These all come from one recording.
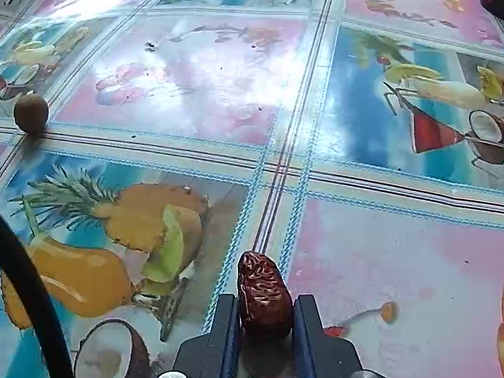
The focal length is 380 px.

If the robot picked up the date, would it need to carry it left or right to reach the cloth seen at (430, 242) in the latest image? right
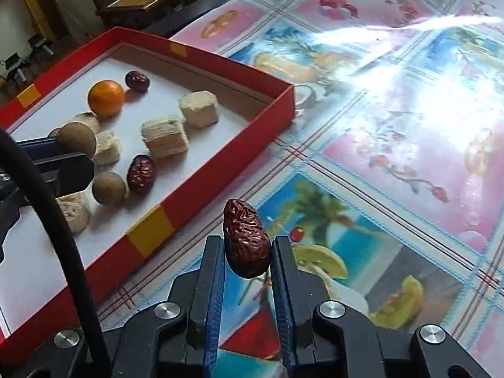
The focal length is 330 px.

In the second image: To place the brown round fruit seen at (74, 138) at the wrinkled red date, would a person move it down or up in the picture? down
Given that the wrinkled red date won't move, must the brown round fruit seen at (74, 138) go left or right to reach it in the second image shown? right
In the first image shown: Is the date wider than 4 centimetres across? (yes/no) no
